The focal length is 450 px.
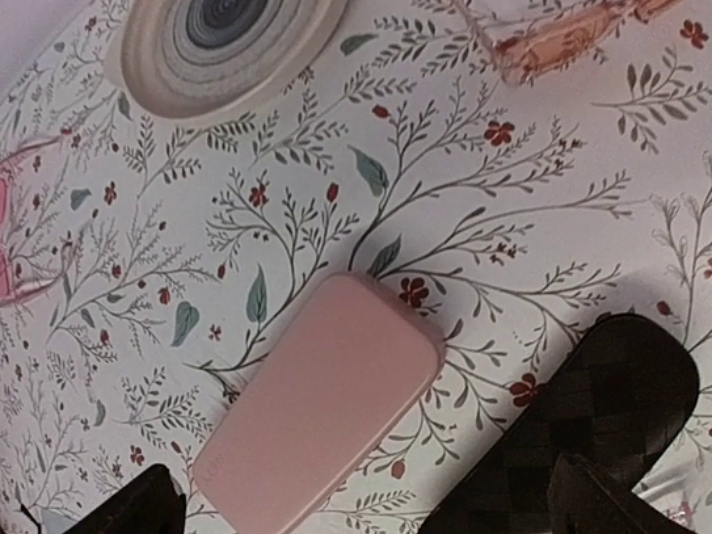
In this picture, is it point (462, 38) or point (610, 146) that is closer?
point (610, 146)

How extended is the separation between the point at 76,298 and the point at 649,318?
0.393 meters

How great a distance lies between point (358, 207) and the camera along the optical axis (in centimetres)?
23.1

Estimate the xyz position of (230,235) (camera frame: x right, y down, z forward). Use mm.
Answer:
(-75, -19, 261)

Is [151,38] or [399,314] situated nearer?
[399,314]

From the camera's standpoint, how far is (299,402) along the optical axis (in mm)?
205

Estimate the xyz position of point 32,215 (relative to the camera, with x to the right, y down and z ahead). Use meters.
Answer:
(-0.314, -0.049, 0.354)

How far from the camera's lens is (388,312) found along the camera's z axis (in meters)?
0.193

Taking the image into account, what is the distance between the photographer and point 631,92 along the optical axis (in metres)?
0.181

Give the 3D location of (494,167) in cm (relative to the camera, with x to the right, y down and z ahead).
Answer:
(6.7, -4.8, 20.6)

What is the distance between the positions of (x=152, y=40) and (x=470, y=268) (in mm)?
278

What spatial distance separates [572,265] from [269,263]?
0.160m

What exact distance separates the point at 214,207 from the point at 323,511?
0.634ft

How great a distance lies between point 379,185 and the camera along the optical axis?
0.746 feet

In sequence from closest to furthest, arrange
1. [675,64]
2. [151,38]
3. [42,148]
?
[675,64] < [151,38] < [42,148]

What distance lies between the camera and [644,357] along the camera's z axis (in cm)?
15.3

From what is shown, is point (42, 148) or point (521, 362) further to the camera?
point (42, 148)

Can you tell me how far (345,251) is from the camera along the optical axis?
23.3 cm

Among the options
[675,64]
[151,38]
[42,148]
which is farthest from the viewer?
[42,148]

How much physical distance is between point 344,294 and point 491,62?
5.50 inches

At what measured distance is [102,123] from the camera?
12.41 inches

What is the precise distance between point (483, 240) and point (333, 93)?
0.381ft

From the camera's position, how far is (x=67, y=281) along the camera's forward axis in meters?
0.325
